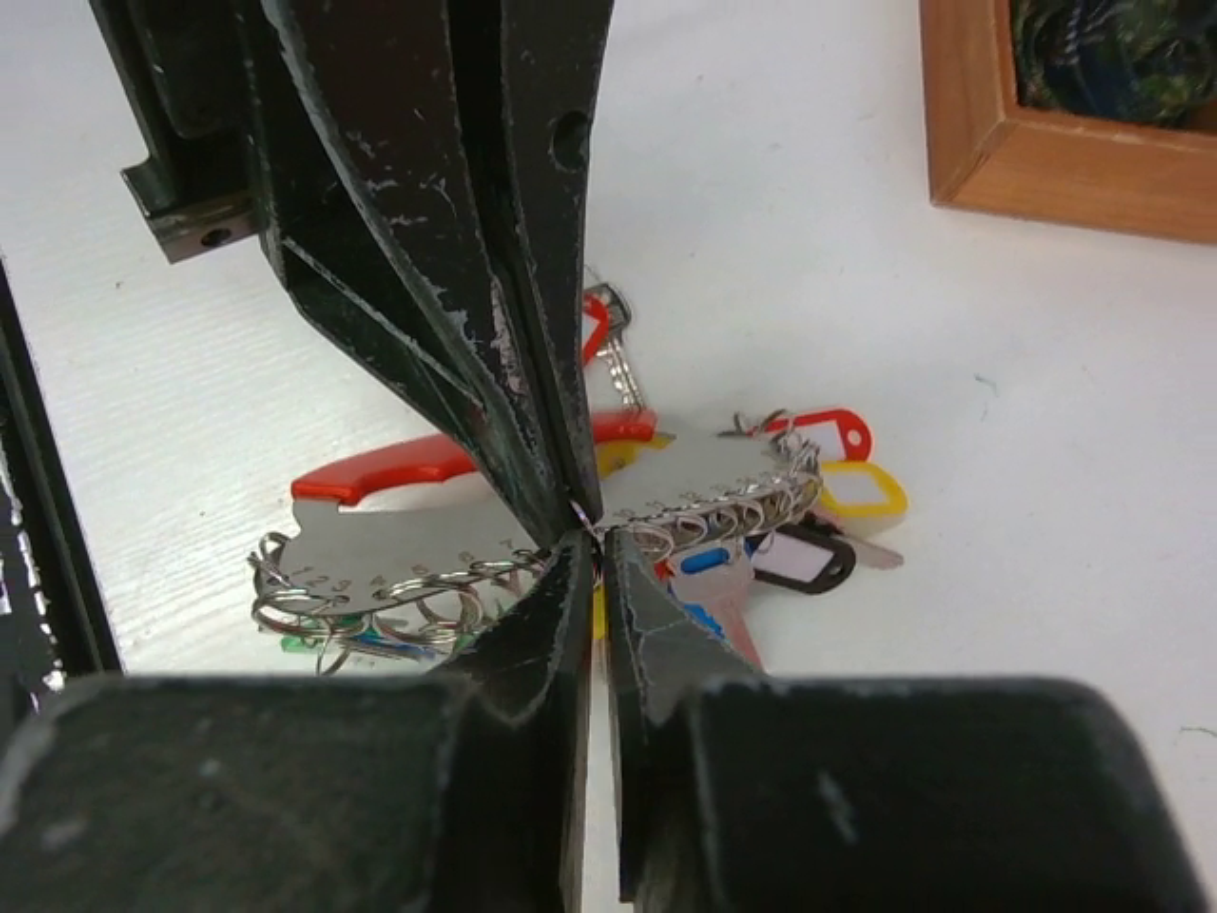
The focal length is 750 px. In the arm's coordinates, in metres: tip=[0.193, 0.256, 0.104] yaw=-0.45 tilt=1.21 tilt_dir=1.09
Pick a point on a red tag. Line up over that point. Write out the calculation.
Red tag: pixel (820, 425)
Spot straight below the gripper: (599, 543)
Error right in the picture ~ 0.086 m
Error up in the picture ~ 0.061 m
Picture right, in the arm's axes = (cos(yaw), sin(yaw)) = (cos(-0.45), sin(-0.45)) = (0.900, -0.435)
Picture up, in the arm's axes = (-sin(yaw), cos(yaw)) = (0.435, 0.900)
Move = error right * picture right + error up * picture up = 0.086 * (0.900, -0.435) + 0.061 * (0.435, 0.900) = (0.104, 0.017) m
Goal = tip + move = (0.193, 0.256) + (0.104, 0.017) = (0.297, 0.273) m
Distance to move = sqrt(0.104**2 + 0.017**2) = 0.105 m
Lined up before moving (within 0.02 m)? 0.105 >= 0.02, so no
